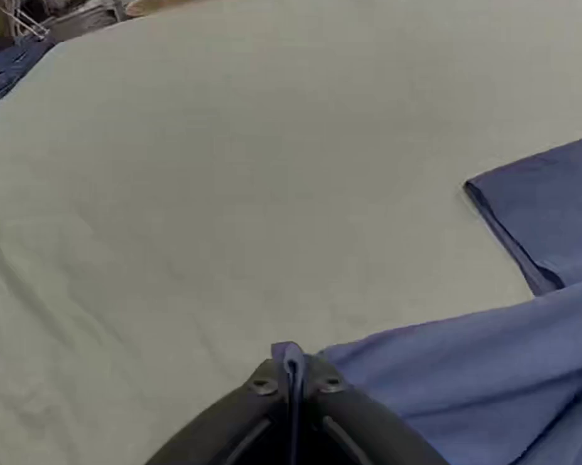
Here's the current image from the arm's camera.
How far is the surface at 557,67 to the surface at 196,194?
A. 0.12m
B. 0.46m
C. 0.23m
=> B
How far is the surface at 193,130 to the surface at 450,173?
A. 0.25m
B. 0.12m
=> A
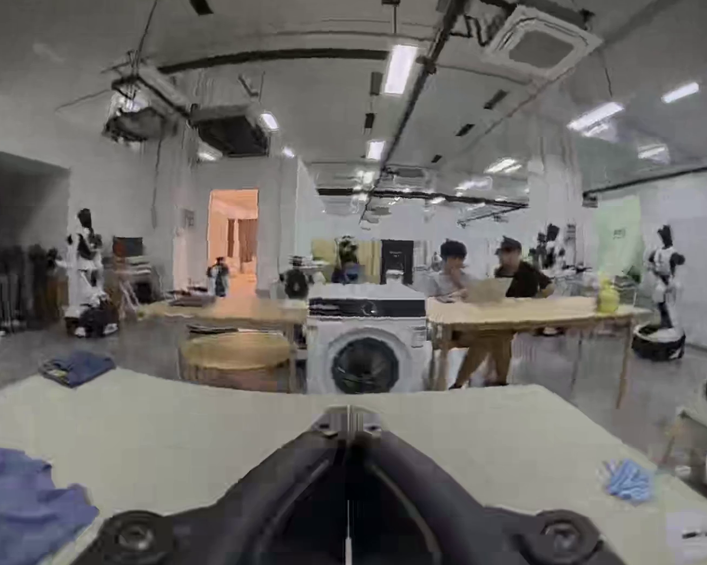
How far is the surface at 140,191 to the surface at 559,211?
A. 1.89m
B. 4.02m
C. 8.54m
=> C
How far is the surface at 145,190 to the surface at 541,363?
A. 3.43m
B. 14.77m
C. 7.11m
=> C
